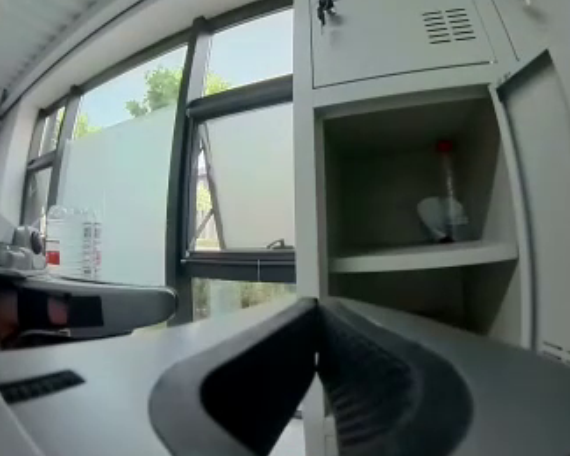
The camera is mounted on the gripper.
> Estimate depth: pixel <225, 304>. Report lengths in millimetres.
Roughly 1384 mm
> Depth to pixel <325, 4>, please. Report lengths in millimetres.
Roughly 300 mm
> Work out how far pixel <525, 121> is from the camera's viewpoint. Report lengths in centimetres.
Roughly 21.8 cm
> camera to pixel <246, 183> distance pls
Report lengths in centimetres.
Roughly 132.3 cm
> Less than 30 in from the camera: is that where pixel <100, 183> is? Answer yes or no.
No
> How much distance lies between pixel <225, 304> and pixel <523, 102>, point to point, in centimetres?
Roughly 141.3 cm
